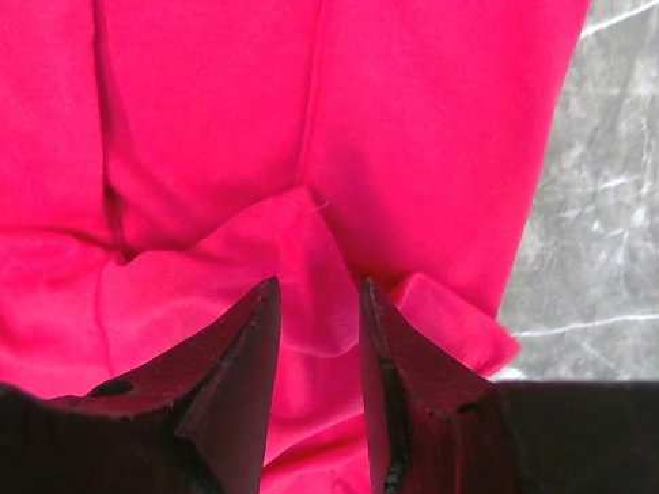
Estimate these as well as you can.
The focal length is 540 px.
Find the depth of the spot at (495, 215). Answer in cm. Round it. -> About 20 centimetres from the camera.
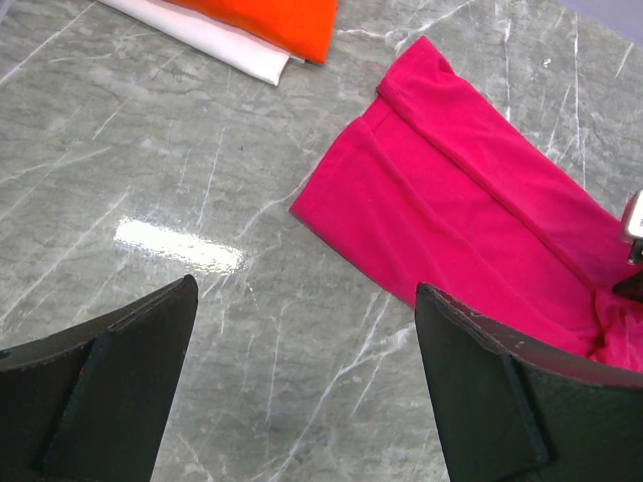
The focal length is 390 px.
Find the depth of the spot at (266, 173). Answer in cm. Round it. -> About 35 centimetres from the camera.
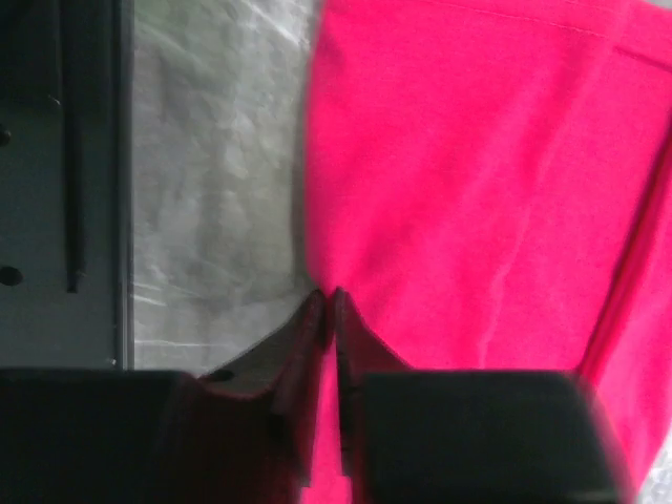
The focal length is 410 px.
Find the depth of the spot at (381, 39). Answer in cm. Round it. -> About 13 centimetres from the camera.
